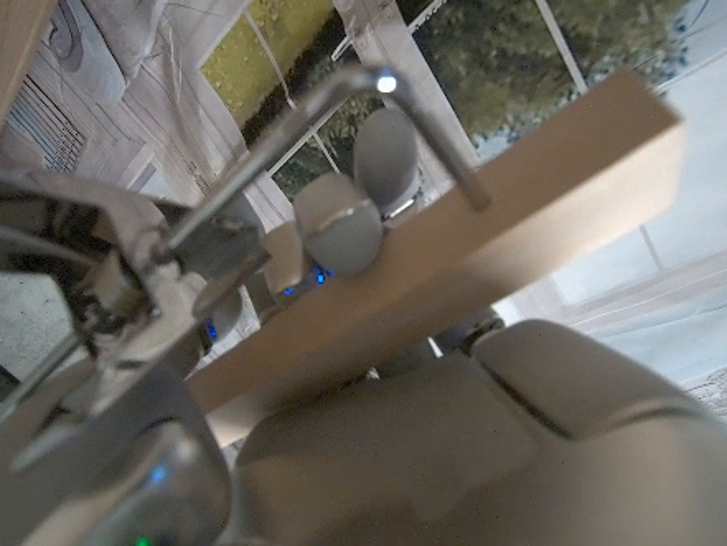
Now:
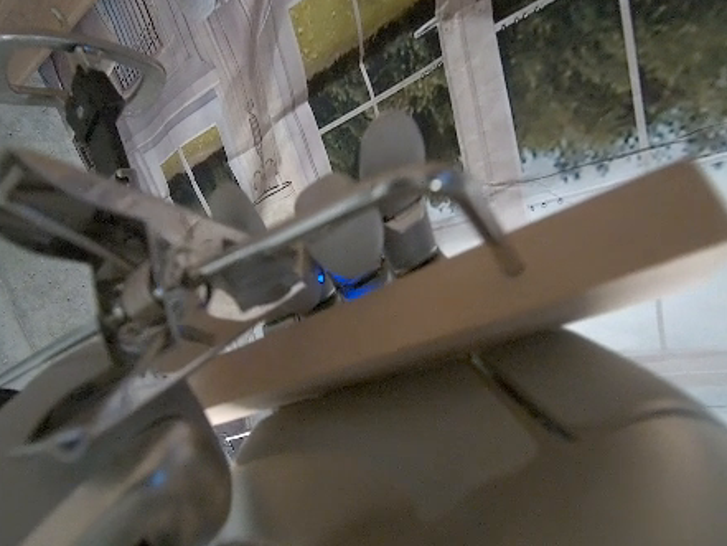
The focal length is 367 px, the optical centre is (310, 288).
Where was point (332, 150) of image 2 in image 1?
[287, 188]
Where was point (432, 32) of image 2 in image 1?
[349, 50]
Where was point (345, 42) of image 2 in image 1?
[266, 82]
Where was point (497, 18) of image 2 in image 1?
[408, 21]
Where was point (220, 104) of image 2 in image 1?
[162, 176]
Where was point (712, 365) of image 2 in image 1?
[711, 269]
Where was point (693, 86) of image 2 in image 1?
[617, 31]
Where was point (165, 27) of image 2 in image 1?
[83, 120]
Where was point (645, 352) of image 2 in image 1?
[645, 278]
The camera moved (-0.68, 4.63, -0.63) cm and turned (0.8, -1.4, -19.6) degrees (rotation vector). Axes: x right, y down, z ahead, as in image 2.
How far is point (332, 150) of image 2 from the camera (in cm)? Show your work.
Same point in image 1: (287, 188)
Lens distortion: small, but non-square pixels can throw off triangulation
Estimated depth ≈ 42.3 cm
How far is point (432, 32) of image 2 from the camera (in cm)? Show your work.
Same point in image 1: (349, 50)
Lens distortion: small, but non-square pixels can throw off triangulation
Estimated depth ≈ 31.7 cm
